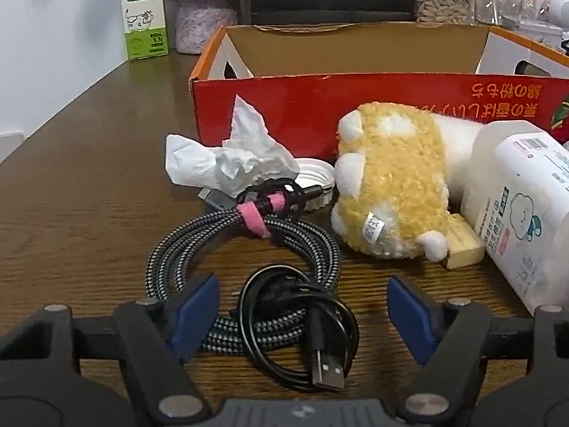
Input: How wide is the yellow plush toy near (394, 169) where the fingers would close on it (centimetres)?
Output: about 5.7 cm
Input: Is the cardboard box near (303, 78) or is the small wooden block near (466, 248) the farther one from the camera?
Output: the cardboard box
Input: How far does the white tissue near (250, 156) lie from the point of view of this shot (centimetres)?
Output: about 22.2 cm
